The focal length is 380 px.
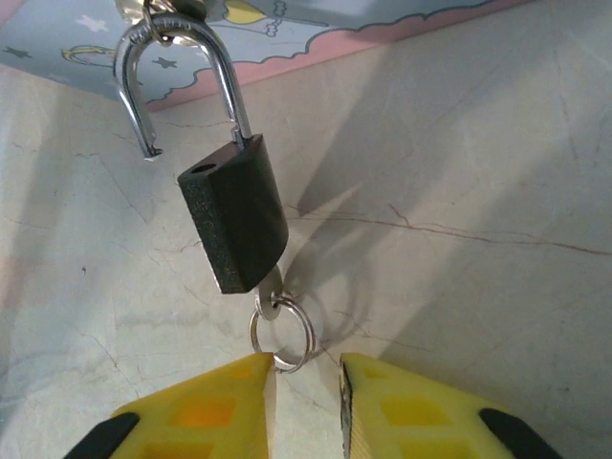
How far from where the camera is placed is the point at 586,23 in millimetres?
70

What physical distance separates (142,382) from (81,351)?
58 millimetres

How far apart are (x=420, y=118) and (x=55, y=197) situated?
0.218m

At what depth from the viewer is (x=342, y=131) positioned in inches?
4.00

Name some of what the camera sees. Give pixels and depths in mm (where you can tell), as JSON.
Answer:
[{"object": "grey key", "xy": [271, 287], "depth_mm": 106}, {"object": "split ring", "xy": [283, 336]}, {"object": "small black padlock", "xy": [234, 214], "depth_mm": 79}]

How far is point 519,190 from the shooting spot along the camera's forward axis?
7.5 cm

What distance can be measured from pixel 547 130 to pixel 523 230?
2.0 centimetres

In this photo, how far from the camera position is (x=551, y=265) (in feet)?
0.234

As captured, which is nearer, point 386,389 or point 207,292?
point 386,389

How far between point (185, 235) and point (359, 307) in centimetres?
7.7

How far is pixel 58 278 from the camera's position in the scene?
0.696 feet

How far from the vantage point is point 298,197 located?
11.0 centimetres

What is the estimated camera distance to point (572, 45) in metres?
0.071

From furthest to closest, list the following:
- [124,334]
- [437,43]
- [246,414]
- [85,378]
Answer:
[85,378] > [124,334] > [437,43] > [246,414]

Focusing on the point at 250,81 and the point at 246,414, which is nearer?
the point at 246,414

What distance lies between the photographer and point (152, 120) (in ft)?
0.522

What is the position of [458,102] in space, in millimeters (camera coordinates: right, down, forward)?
(35, -29, 83)

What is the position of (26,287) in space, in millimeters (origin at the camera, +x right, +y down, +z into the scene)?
(-179, 37, 242)
